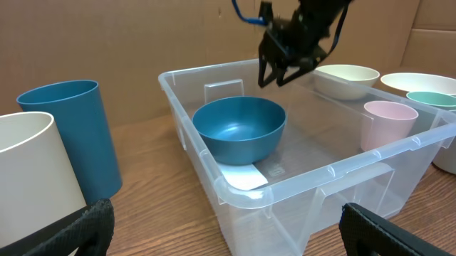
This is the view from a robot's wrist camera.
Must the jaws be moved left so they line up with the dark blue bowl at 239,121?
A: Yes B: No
B: No
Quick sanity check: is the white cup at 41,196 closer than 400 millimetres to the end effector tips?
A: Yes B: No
A: Yes
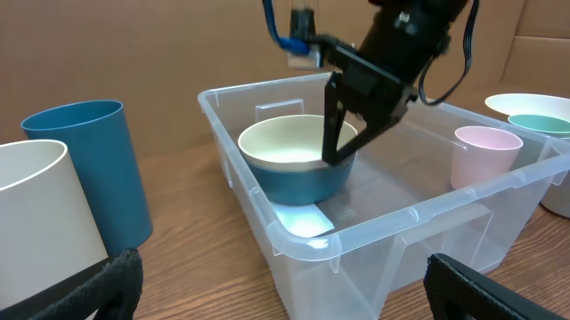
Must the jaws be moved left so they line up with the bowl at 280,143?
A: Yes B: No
A: Yes
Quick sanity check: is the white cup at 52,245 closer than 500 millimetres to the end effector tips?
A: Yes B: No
A: Yes
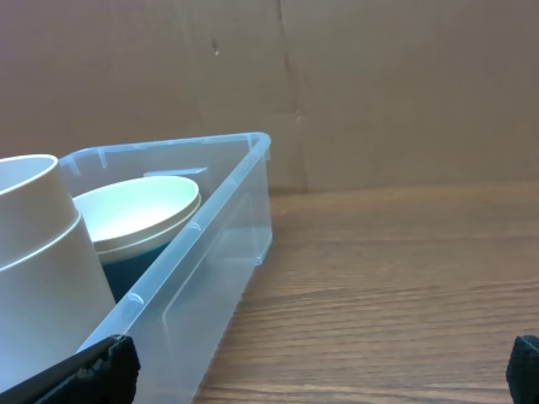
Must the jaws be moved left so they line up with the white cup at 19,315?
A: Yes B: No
A: Yes
